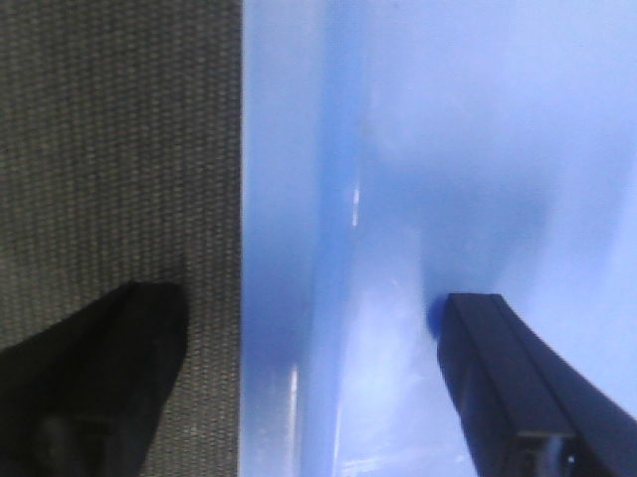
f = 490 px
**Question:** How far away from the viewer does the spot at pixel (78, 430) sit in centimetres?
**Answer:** 7.0 cm

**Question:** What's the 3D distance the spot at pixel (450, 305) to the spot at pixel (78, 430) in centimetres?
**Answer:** 7.9 cm

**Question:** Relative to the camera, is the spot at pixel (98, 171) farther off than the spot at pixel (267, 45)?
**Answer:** Yes

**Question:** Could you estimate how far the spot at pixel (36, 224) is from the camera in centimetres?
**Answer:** 11.8 cm

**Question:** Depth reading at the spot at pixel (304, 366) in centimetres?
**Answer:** 11.9 cm

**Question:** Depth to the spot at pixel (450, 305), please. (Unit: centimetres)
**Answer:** 11.3 cm

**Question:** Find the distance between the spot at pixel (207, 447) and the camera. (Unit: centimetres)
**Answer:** 13.7 cm

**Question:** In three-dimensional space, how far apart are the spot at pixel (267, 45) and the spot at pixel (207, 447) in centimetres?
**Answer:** 10.8 cm

